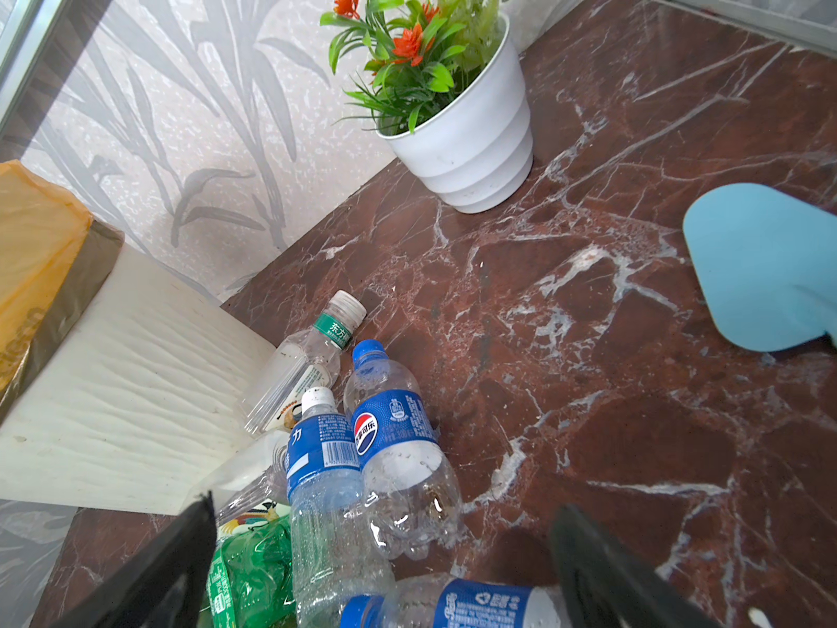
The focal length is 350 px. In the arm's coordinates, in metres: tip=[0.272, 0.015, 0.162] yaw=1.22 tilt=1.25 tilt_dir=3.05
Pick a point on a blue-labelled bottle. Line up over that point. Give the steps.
Blue-labelled bottle: pixel (438, 600)
Going straight down, the gripper lands at: (553, 571)
Error right in the image ≈ -0.044 m
Error up in the image ≈ -0.012 m
Image right, in the arm's axes = (cos(yaw), sin(yaw)) = (cos(1.22), sin(1.22)) = (0.344, 0.939)
Image up, in the arm's axes = (-sin(yaw), cos(yaw)) = (-0.939, 0.344)
Move = error right * image right + error up * image up = -0.044 * (0.344, 0.939) + (-0.012) * (-0.939, 0.344) = (-0.004, -0.045) m
Target = tip + move = (0.272, 0.015) + (-0.004, -0.045) = (0.268, -0.030) m
Distance to move = sqrt((-0.004)^2 + (-0.045)^2) = 0.045 m
Lined up before moving (within 0.02 m)? 0.045 >= 0.02, so no
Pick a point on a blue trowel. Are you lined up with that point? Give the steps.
Blue trowel: pixel (794, 271)
Going straight down, the gripper lands at: (553, 571)
Error right in the image ≈ 0.158 m
Error up in the image ≈ 0.108 m
Image right, in the arm's axes = (cos(yaw), sin(yaw)) = (cos(1.22), sin(1.22)) = (0.344, 0.939)
Image up, in the arm's axes = (-sin(yaw), cos(yaw)) = (-0.939, 0.344)
Move = error right * image right + error up * image up = 0.158 * (0.344, 0.939) + 0.108 * (-0.939, 0.344) = (-0.047, 0.186) m
Target = tip + move = (0.272, 0.015) + (-0.047, 0.186) = (0.225, 0.201) m
Distance to move = sqrt((-0.047)^2 + 0.186^2) = 0.192 m
Lined up (within 0.02 m)? 0.192 >= 0.02, so no
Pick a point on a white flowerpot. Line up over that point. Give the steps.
White flowerpot: pixel (466, 151)
Going straight down, the gripper lands at: (553, 571)
Error right in the image ≈ 0.038 m (measured parallel to the ground, though from here the point appears left of the landing spot)
Error up in the image ≈ 0.261 m
Image right, in the arm's axes = (cos(yaw), sin(yaw)) = (cos(1.22), sin(1.22)) = (0.344, 0.939)
Image up, in the arm's axes = (-sin(yaw), cos(yaw)) = (-0.939, 0.344)
Move = error right * image right + error up * image up = 0.038 * (0.344, 0.939) + 0.261 * (-0.939, 0.344) = (-0.232, 0.125) m
Target = tip + move = (0.272, 0.015) + (-0.232, 0.125) = (0.040, 0.140) m
Distance to move = sqrt((-0.232)^2 + 0.125^2) = 0.264 m
Lined up before moving (within 0.02 m)? 0.264 >= 0.02, so no
